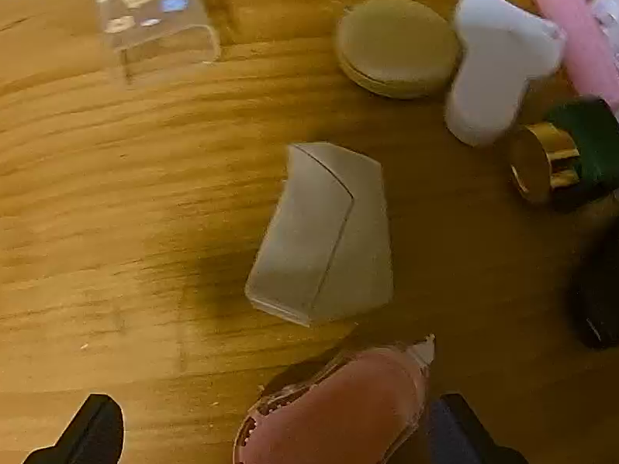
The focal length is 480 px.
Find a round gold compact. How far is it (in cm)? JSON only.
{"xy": [397, 43], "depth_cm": 17.8}
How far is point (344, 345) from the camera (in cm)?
16.7
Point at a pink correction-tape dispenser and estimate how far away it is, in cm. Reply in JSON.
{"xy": [332, 440], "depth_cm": 14.4}
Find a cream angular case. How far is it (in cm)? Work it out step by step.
Location: (323, 238)
Edge pixels: (307, 325), (361, 154)
Size in pixels = √((361 - 307)² + (325 - 154)²) = 179 px
Physical size ≈ 6.0 cm
Depth = focal length × physical size / size in pixels = 480 × 6.0 / 179 = 16.1 cm
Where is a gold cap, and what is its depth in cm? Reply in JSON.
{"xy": [571, 152], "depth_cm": 14.4}
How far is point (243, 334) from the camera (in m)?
0.170
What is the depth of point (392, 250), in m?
0.174
